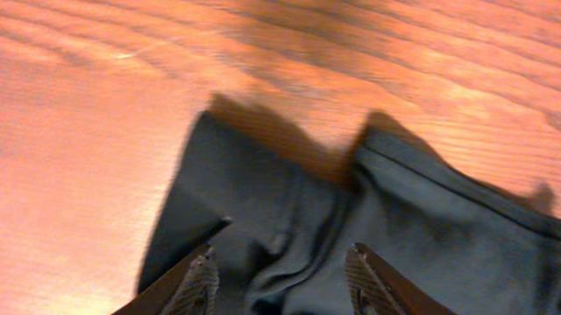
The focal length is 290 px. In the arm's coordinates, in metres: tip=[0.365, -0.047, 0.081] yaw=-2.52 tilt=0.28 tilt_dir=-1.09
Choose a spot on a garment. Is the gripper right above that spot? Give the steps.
Garment: at (470, 245)
Going straight down, the gripper lands at: (276, 194)
Gap right in the image ≈ 0.123 m
Gap up in the image ≈ -0.036 m
Image right, in the arm's axes = (cos(yaw), sin(yaw)) = (cos(-2.52), sin(-2.52)) = (-0.813, -0.582)
Image up, in the arm's axes = (-sin(yaw), cos(yaw)) = (0.582, -0.813)
Move = gap right × image right + gap up × image up = 0.123 × (-0.813, -0.582) + (-0.036) × (0.582, -0.813) = (-0.121, -0.042) m
Goal = tip + move = (0.365, -0.047) + (-0.121, -0.042) = (0.244, -0.089) m
Distance to move = √((-0.121)² + (-0.042)²) = 0.128 m
Lined up (within 0.02 m)? 0.128 ≥ 0.02, so no
